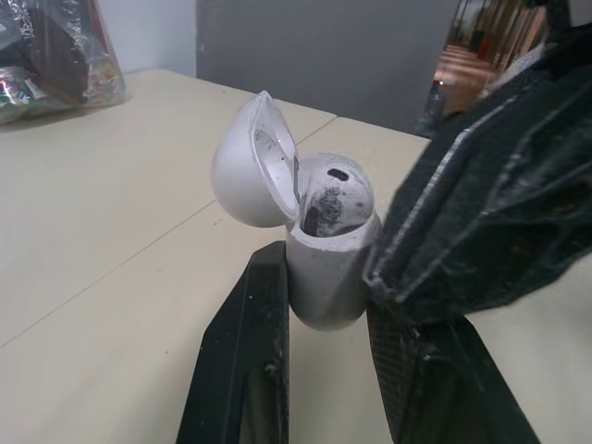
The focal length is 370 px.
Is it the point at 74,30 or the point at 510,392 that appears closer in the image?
the point at 510,392

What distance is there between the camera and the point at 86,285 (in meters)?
0.227

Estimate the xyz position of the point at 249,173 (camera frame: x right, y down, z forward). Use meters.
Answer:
(-0.008, -0.008, 0.065)

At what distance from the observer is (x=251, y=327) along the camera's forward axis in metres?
0.063

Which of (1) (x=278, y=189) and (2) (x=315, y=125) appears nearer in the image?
(1) (x=278, y=189)

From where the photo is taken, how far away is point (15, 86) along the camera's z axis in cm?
38.3

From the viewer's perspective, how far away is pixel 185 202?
0.318m

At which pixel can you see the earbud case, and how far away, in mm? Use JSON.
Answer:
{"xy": [325, 272], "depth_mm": 71}

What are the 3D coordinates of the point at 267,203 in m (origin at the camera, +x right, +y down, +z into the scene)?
(-0.005, -0.003, 0.067)

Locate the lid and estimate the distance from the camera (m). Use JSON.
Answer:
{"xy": [246, 177], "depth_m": 0.065}

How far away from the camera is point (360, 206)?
0.070 m

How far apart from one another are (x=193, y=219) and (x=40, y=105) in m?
0.263

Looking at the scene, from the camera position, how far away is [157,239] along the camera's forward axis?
27.4 centimetres

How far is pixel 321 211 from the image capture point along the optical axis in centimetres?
7.2

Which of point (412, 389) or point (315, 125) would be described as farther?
point (315, 125)

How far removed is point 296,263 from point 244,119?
3.0 centimetres

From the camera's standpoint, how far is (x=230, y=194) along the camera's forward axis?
2.67 inches

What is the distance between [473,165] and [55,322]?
225 millimetres
